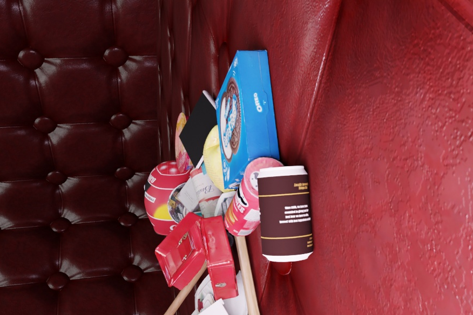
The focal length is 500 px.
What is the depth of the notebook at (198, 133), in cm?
128.1
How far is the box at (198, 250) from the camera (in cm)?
103.3
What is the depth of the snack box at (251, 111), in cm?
92.5
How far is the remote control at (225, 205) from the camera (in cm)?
113.4
